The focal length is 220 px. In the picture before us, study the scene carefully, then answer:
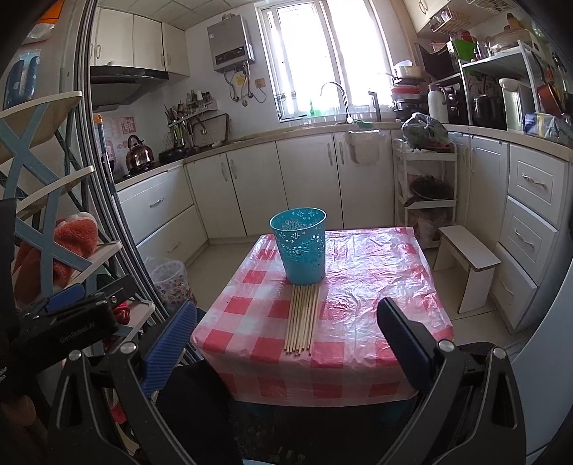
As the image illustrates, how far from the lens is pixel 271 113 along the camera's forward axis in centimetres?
173.0

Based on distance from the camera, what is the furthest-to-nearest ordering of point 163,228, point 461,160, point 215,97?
point 215,97 > point 163,228 > point 461,160

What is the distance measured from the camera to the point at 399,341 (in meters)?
0.083

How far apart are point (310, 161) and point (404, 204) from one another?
652mm

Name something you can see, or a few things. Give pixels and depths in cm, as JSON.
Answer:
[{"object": "cup", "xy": [300, 245], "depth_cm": 47.2}]

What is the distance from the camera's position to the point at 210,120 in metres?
1.769

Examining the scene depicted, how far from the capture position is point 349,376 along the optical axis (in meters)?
0.315

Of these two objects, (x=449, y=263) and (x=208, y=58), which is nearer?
(x=449, y=263)

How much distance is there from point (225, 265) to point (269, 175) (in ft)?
2.327

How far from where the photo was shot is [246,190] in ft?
5.071

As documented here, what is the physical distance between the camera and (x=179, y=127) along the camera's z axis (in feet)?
5.740

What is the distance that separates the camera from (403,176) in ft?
3.616

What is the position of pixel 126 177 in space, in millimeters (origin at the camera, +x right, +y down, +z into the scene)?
(-1000, -392, 1070)

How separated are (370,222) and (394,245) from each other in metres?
0.924

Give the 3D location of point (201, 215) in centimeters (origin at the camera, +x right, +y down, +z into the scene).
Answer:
(-70.8, -20.6, 172.9)

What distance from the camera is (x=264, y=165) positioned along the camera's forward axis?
4.695 feet

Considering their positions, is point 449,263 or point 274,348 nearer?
point 274,348

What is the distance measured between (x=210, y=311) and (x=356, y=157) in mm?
1133
